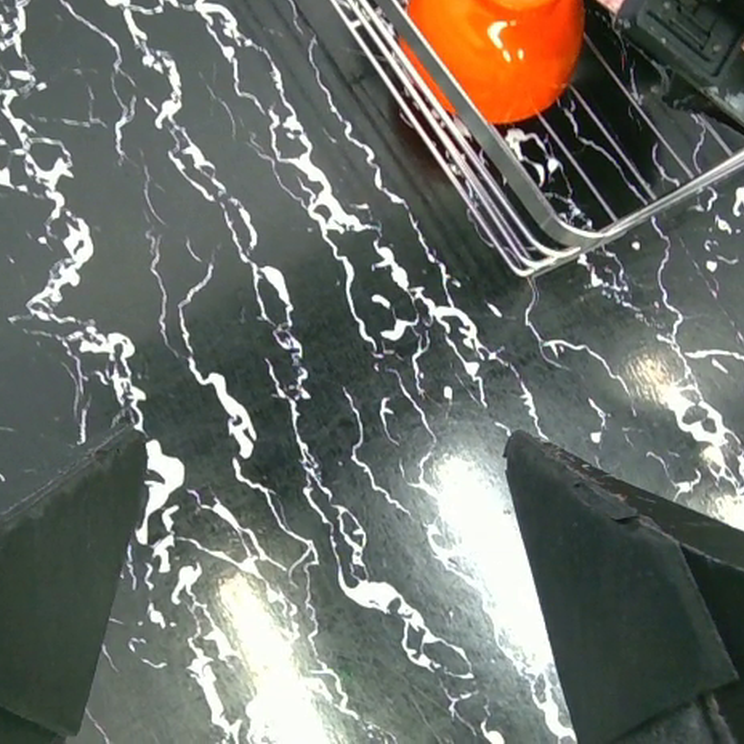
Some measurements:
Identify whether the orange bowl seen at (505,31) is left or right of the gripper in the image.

Right

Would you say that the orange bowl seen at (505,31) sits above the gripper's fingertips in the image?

Yes

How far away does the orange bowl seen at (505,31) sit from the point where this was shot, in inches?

~13.3 inches

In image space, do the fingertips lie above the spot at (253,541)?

Yes

